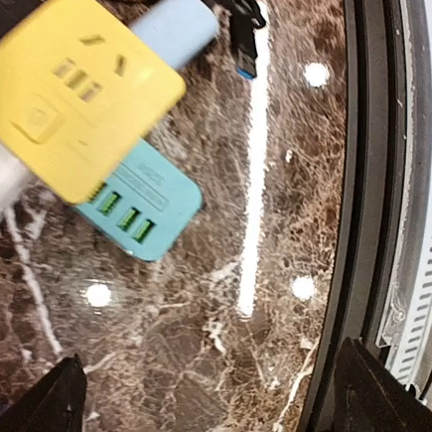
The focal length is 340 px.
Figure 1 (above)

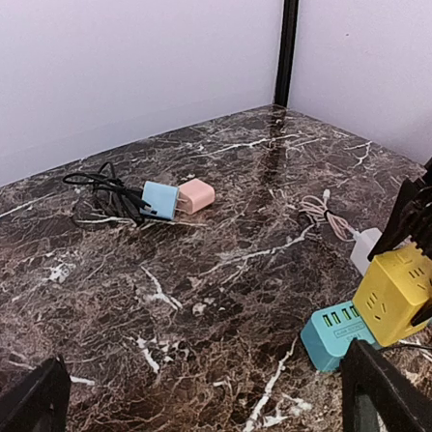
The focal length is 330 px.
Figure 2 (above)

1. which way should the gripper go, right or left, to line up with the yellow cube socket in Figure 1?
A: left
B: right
A: left
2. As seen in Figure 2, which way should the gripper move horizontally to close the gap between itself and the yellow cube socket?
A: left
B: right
B: right
